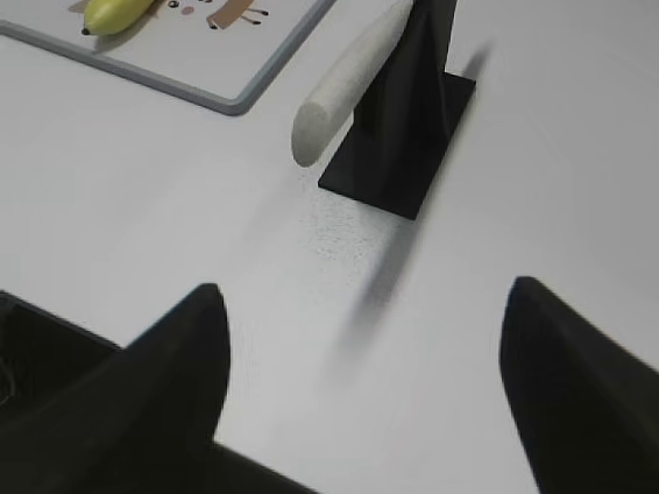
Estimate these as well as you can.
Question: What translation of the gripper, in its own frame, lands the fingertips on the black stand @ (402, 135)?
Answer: 2.9 centimeters to the right / 5.0 centimeters down / 29.6 centimeters forward.

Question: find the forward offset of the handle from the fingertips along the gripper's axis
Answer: Approximately 18.8 centimeters.

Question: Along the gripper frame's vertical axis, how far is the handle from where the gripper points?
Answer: 1.6 centimeters up.

